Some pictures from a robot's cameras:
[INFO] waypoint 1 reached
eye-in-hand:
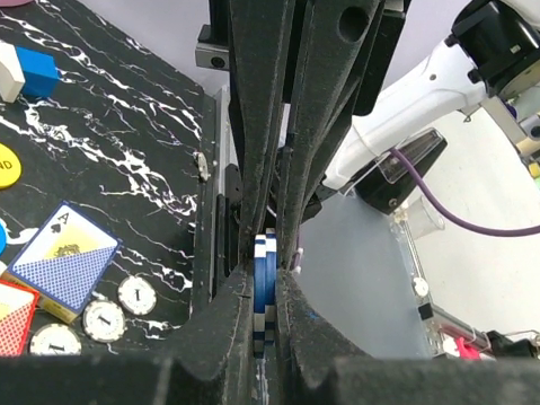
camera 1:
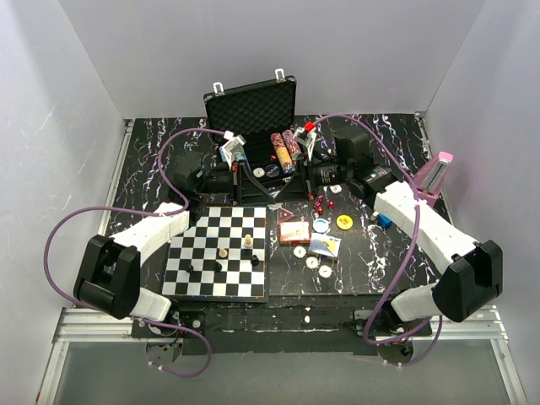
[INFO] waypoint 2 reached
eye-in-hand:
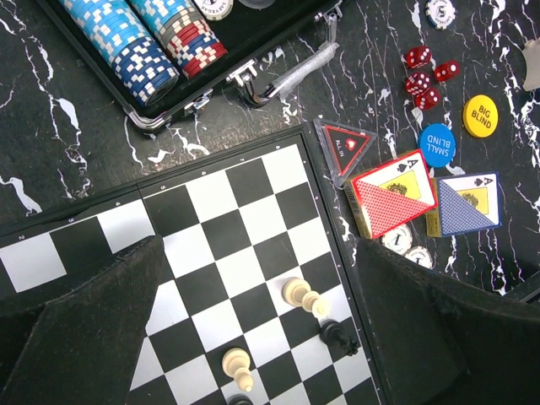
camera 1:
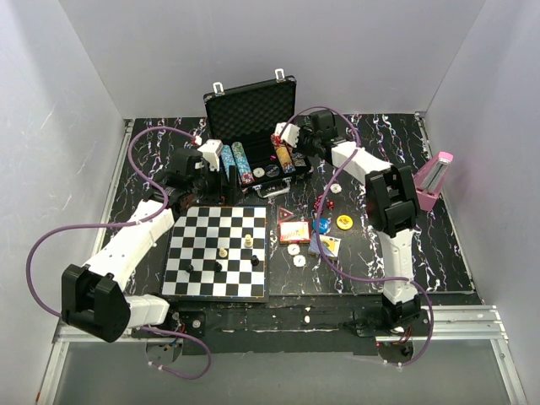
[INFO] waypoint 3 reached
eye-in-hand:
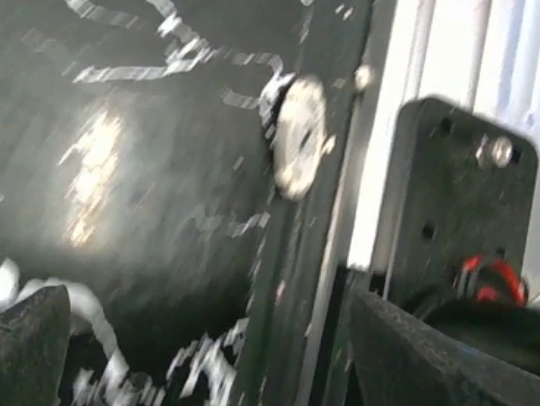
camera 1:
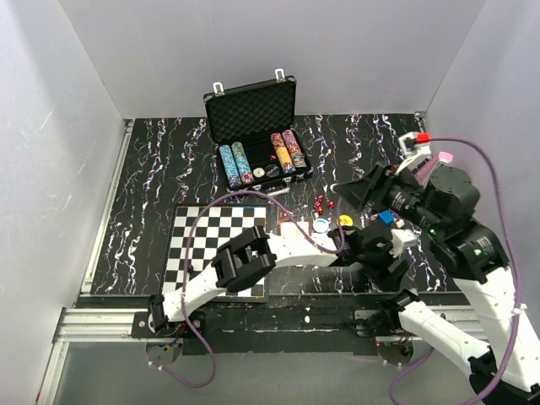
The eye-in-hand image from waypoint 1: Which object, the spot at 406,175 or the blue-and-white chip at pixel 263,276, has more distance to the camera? That would be the spot at 406,175.
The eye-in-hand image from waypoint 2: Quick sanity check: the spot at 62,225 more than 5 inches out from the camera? Yep.
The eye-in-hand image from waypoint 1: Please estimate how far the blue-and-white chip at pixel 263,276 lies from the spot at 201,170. Estimated: 19.5 inches.
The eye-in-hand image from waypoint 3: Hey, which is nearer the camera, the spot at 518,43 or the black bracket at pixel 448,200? Closer: the black bracket at pixel 448,200
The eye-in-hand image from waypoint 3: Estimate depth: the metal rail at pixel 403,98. That's 8.8 inches.
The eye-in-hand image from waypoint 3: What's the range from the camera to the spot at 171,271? The camera is 6.6 inches from the spot at 171,271.
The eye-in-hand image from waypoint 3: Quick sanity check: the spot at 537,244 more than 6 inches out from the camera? Yep.
